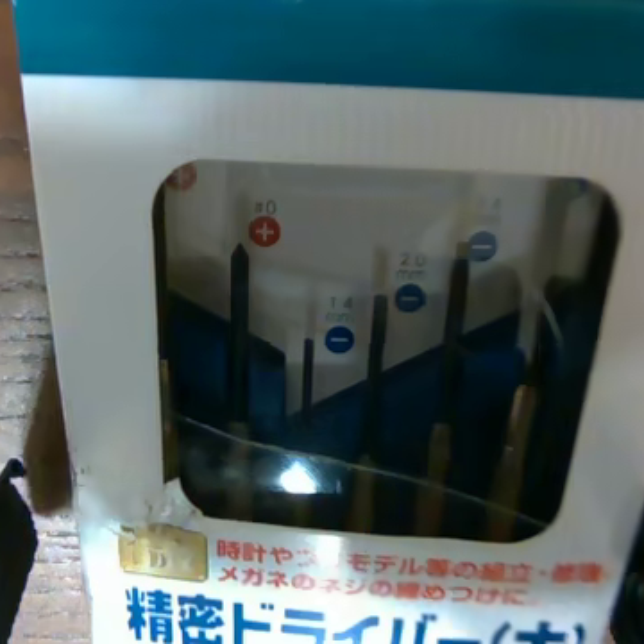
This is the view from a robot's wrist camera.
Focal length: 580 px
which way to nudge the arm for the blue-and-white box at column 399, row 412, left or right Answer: right
